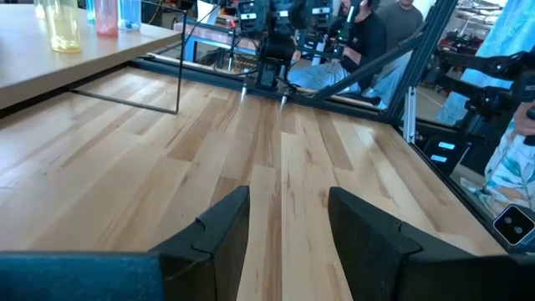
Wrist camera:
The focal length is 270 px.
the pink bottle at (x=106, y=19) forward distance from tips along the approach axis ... 242 mm
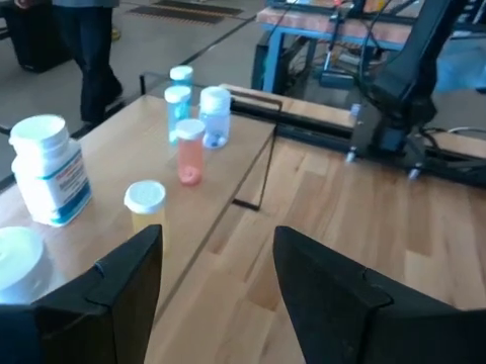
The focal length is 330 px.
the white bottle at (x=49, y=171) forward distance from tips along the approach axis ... 136 mm
